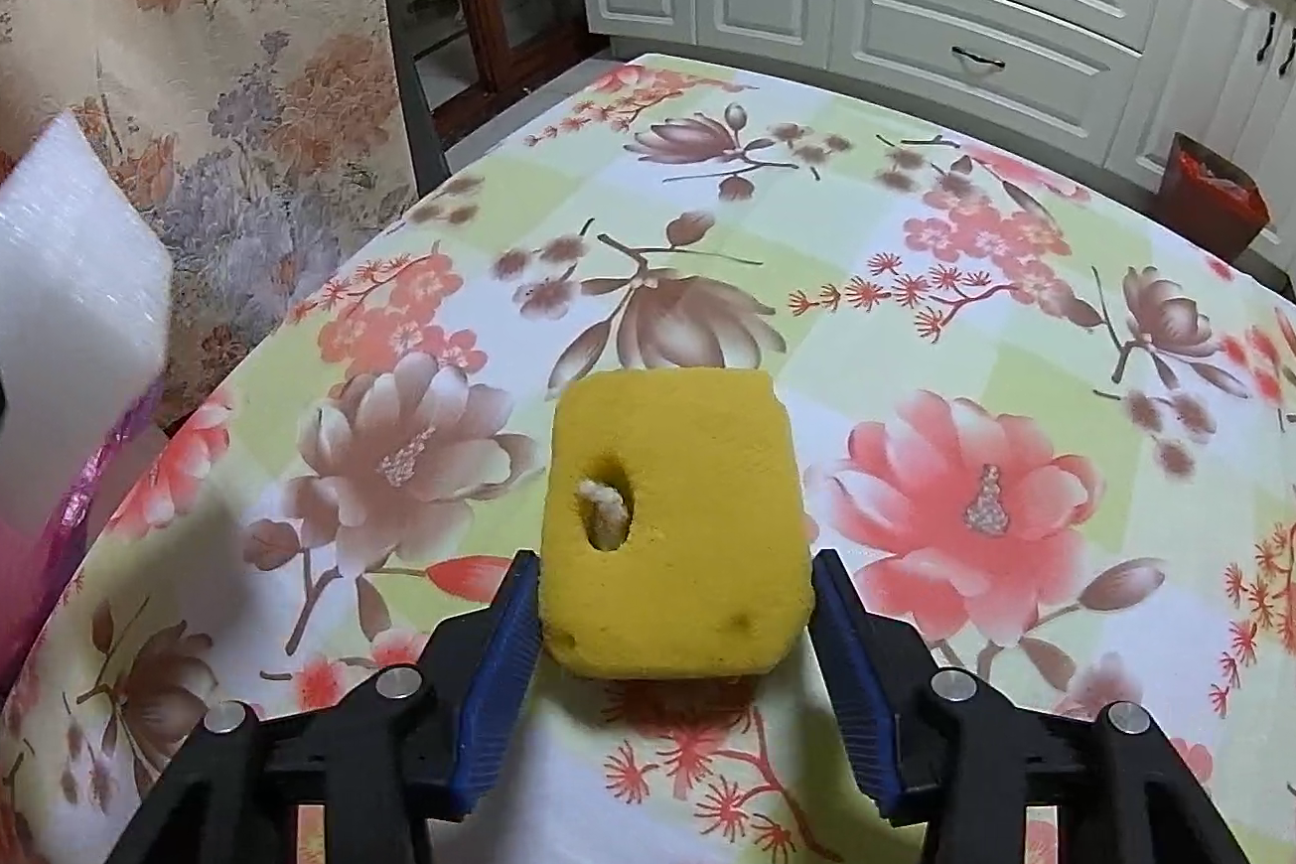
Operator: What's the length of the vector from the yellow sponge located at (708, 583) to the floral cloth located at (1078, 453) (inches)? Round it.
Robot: around 5 in
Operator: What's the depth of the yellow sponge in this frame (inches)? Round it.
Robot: around 4 in
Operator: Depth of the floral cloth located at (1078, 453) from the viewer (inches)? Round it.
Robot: around 6 in
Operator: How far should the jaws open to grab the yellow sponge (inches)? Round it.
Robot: around 2 in
